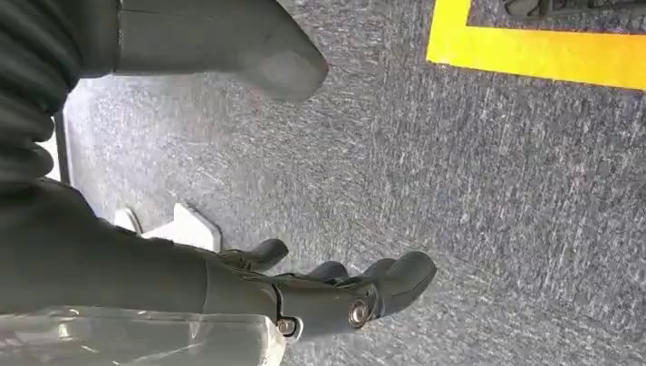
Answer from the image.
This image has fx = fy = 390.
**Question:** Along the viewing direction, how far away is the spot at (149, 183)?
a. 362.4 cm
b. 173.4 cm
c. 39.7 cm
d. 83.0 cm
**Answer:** b. 173.4 cm

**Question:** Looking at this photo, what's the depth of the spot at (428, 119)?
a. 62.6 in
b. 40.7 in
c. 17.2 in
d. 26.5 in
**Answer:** d. 26.5 in

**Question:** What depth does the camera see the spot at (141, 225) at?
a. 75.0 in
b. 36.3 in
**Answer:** a. 75.0 in

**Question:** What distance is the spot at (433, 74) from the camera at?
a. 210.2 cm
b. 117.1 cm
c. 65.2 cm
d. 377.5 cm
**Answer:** c. 65.2 cm

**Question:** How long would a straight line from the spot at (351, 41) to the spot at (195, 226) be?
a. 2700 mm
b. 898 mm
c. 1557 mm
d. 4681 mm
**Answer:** b. 898 mm

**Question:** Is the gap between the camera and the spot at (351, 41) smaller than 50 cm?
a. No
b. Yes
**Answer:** a. No

